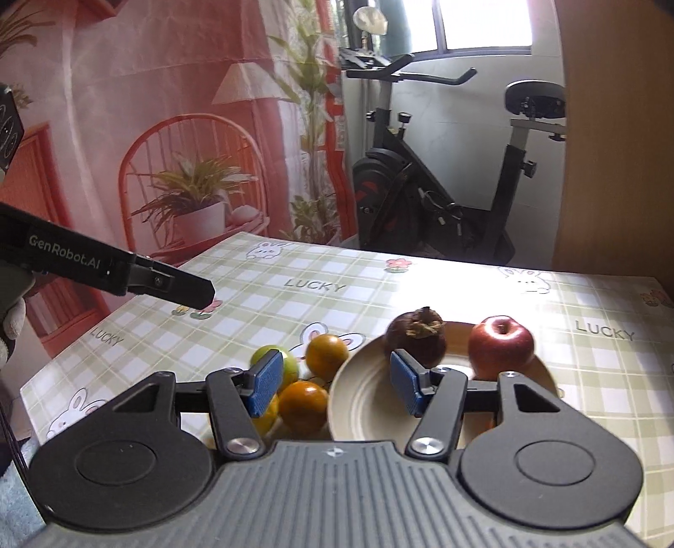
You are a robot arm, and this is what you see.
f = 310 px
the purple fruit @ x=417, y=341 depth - 0.254 m.
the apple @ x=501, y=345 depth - 0.222 m.
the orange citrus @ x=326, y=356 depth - 0.280 m.
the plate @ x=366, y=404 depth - 0.256 m.
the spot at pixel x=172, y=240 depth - 0.711 m.
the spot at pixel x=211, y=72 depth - 0.649 m.
